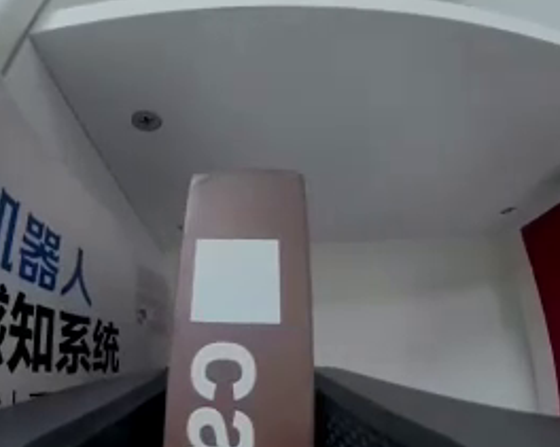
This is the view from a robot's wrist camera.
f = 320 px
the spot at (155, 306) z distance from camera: 19.9 centimeters
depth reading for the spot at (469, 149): 19.2 centimeters
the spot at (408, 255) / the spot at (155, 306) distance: 24.3 centimeters
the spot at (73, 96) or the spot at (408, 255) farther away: The spot at (408, 255)
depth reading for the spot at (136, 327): 15.7 centimeters
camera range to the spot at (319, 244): 31.0 centimeters
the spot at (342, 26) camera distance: 11.0 centimeters
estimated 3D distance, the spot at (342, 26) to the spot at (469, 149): 13.0 centimeters
